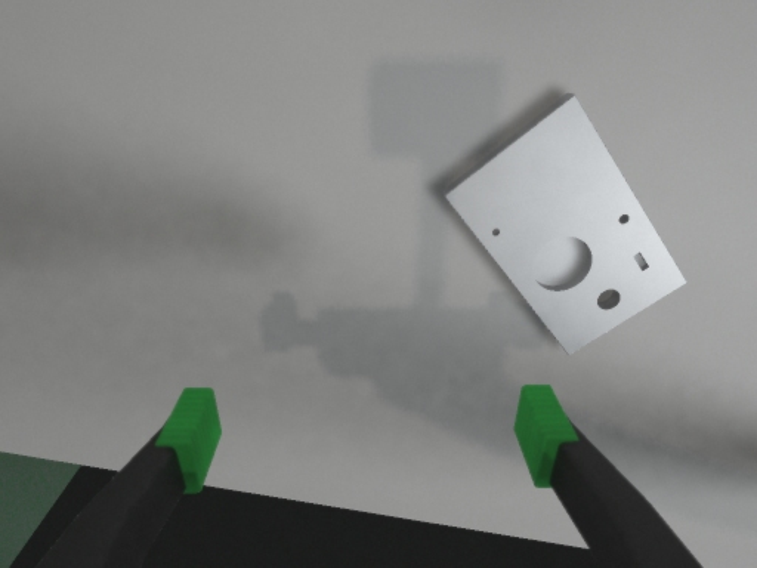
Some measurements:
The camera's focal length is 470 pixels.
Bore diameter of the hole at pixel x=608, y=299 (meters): 0.013 meters
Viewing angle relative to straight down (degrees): 26 deg
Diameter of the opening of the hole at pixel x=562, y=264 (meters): 0.032 meters
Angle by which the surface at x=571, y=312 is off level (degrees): 0 deg
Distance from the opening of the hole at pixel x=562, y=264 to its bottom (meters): 0.007 meters
